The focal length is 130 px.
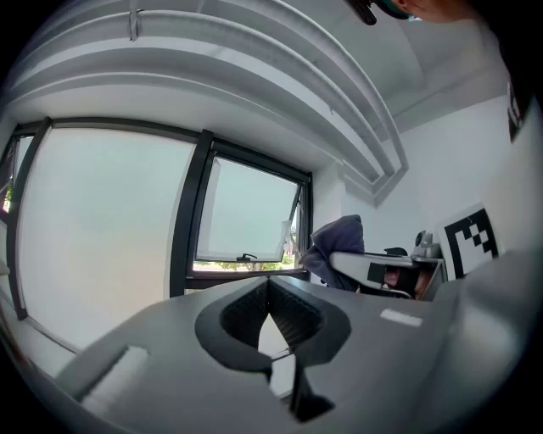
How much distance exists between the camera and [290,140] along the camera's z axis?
2.509 feet

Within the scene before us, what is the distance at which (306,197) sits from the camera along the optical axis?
1.086m

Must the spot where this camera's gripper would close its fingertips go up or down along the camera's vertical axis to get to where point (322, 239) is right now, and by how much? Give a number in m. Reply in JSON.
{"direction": "up", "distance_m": 0.021}

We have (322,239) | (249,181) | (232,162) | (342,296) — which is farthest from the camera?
(249,181)

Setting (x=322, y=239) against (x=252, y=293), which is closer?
(x=252, y=293)

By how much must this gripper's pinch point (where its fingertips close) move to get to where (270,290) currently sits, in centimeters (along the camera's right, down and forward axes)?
(-0.7, 0.9, -1.2)

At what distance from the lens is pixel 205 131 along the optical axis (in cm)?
66.6

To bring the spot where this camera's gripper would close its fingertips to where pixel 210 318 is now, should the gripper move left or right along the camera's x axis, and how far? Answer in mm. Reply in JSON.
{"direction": "left", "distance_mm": 37}

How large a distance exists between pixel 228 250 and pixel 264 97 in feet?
3.593

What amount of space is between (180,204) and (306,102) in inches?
36.81

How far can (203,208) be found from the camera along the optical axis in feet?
2.783

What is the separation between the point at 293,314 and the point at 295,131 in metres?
0.873

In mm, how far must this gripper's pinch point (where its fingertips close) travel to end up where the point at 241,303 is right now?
47

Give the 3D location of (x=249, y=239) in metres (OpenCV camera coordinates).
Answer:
(-0.166, 0.205, 1.064)

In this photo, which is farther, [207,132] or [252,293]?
[207,132]

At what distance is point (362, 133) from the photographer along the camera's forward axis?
0.805 metres

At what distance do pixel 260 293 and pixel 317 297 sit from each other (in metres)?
0.044

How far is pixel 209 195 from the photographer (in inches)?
33.63

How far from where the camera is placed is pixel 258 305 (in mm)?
87

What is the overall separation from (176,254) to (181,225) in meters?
0.148

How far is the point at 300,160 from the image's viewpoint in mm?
976

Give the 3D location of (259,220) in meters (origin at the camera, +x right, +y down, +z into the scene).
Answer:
(-0.087, 0.046, 1.074)

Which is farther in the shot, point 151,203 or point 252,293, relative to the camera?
point 151,203

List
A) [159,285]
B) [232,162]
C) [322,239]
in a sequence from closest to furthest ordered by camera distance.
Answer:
[322,239], [159,285], [232,162]

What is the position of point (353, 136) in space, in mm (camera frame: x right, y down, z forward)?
(697, -655, 851)

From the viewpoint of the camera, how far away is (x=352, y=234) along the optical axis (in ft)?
0.479

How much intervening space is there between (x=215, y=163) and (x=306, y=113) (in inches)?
27.65
